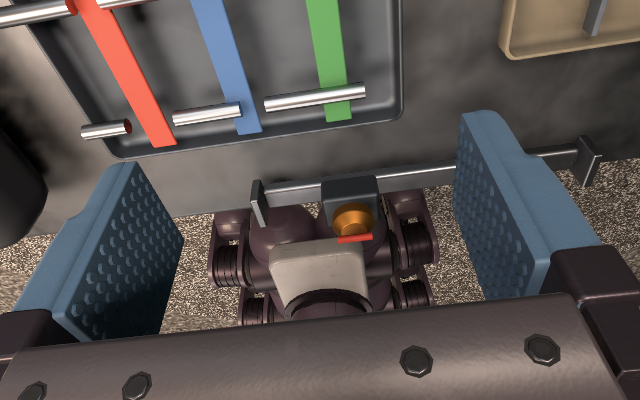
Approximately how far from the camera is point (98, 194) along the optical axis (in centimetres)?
11.2

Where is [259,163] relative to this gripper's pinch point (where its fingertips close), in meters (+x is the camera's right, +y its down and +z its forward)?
(-0.050, -0.028, 0.241)

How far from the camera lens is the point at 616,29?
289 mm

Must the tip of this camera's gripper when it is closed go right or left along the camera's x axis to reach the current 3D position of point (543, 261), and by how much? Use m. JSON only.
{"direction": "right", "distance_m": 0.047}

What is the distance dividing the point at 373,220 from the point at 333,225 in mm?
33

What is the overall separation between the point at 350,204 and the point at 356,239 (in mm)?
29

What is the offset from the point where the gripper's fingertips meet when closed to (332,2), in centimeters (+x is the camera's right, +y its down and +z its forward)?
(1.3, -11.7, 12.2)

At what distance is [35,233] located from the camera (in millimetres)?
431

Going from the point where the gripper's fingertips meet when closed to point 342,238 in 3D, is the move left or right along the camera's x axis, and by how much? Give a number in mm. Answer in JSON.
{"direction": "right", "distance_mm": 23}

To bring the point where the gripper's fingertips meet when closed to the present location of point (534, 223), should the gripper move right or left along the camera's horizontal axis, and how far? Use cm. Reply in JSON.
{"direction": "right", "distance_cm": 4.8}

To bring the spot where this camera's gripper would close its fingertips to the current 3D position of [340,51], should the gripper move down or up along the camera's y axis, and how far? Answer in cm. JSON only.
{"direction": "up", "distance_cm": 9.5}

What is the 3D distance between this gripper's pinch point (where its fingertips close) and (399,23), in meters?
0.183

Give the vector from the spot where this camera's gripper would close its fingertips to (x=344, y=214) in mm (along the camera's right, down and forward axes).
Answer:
(25, 17, 201)

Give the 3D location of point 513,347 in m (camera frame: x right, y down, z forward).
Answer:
(0.028, 0.021, 0.059)

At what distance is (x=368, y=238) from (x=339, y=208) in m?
0.034

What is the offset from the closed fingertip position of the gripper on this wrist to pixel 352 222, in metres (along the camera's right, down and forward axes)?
(0.031, 0.023, 0.199)

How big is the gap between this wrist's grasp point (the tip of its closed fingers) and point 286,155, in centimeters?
24.0

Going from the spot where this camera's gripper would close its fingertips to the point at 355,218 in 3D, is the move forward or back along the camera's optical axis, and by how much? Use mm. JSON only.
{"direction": "forward", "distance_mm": 199}

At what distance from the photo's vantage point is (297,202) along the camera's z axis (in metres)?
0.383

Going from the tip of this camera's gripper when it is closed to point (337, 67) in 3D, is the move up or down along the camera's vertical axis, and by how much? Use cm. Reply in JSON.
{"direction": "up", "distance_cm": 8.7}
